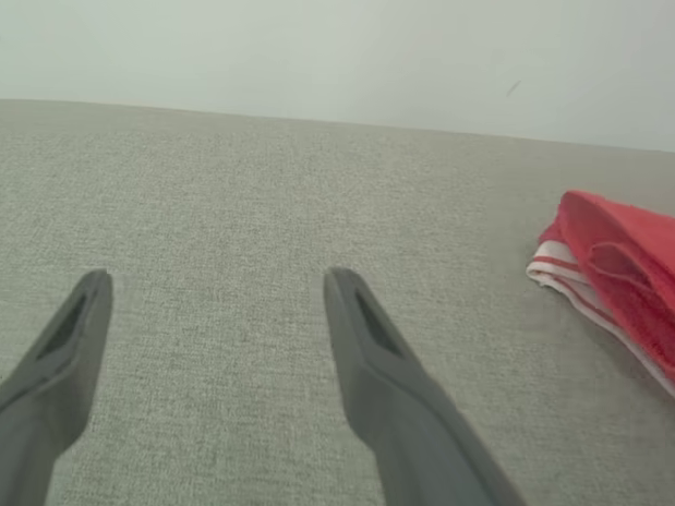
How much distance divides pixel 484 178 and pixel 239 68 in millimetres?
330

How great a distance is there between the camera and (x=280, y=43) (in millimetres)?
582

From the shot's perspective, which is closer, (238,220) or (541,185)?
(238,220)

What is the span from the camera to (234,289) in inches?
9.51

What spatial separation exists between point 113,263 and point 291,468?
5.15 inches

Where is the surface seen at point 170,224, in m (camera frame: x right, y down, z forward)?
(-0.089, -0.016, 0.275)

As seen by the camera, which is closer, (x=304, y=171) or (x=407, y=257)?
(x=407, y=257)

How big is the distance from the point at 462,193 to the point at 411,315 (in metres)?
0.132

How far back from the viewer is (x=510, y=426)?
0.214 metres

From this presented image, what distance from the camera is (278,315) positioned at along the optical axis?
23.4cm

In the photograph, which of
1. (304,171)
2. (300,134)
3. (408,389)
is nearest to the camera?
(408,389)

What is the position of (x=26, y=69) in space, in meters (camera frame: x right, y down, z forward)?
(-0.352, -0.215, 0.552)

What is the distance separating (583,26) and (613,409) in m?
0.507

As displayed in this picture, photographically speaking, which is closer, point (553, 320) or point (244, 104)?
point (553, 320)

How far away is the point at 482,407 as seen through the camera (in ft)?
0.714

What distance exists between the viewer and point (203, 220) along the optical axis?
0.928ft

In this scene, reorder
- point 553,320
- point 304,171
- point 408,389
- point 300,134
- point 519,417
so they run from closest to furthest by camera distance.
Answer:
point 408,389 → point 519,417 → point 553,320 → point 304,171 → point 300,134

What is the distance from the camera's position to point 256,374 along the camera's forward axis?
20.8cm

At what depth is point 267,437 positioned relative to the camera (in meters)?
0.188

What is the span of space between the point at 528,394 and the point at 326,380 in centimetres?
8.0

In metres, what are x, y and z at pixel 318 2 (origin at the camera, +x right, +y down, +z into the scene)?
(-0.020, -0.261, 0.566)

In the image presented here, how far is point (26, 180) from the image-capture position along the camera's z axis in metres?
0.297

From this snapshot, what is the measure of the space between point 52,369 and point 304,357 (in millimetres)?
151
